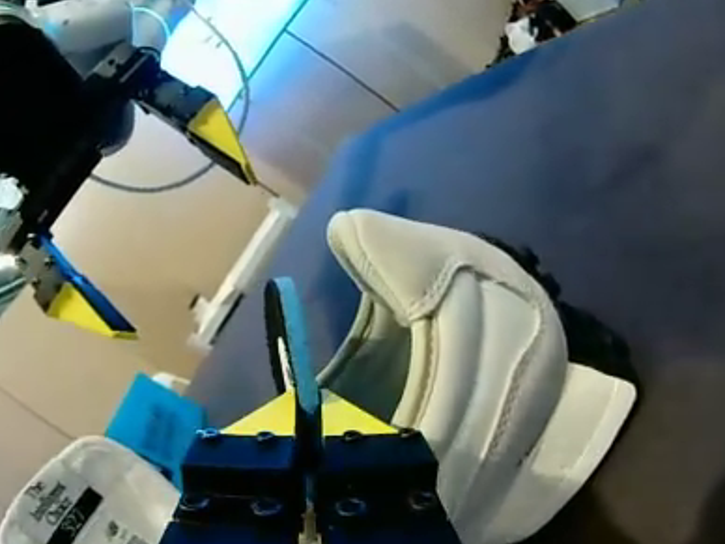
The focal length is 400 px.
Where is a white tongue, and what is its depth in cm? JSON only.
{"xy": [398, 260], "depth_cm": 10.5}
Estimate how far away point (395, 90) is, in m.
2.12
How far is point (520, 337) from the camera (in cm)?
10.0
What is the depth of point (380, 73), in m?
2.08
